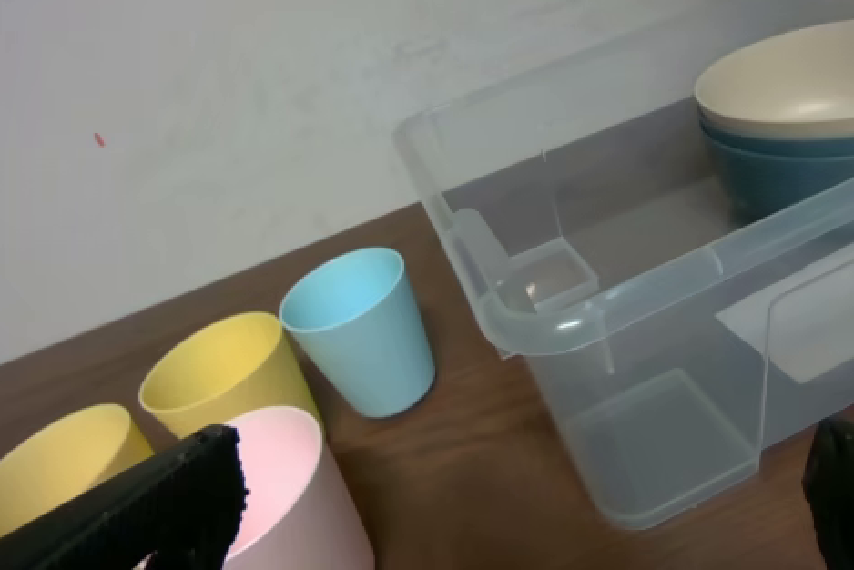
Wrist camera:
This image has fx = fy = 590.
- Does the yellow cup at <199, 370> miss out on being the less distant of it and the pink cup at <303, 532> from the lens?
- yes
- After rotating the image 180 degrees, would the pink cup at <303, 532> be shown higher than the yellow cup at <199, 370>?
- yes
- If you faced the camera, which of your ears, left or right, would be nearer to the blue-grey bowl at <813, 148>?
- left
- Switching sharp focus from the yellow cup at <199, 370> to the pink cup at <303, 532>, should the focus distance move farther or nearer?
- nearer
